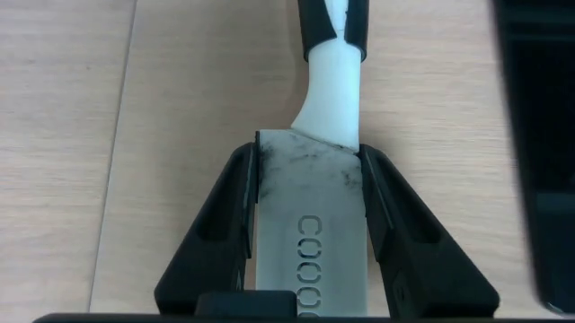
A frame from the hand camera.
how far away is the surface at (x=539, y=305) from the camera in this shot

149 mm.

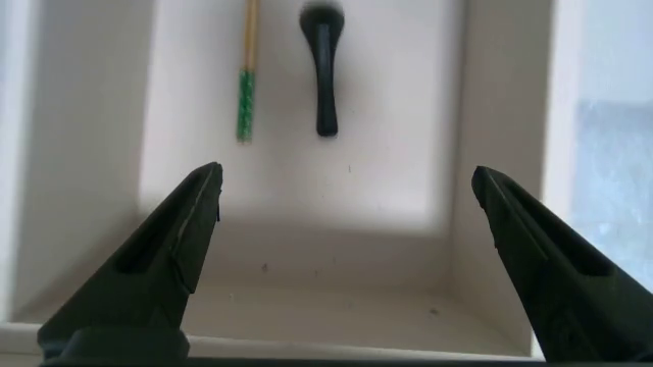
how far away is the surface at (x=228, y=126) from the camera in this shot

335 mm.

